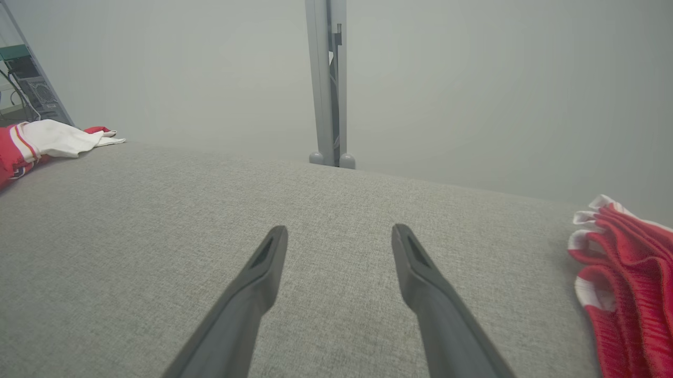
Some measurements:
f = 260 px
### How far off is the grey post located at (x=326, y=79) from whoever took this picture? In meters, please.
0.54 m

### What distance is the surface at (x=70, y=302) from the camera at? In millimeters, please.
159 mm

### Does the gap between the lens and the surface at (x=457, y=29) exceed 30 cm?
yes

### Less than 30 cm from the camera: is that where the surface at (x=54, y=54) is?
no

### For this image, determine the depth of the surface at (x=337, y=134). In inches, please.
24 in

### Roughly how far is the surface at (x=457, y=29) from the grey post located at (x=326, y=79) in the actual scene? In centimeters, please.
25 cm

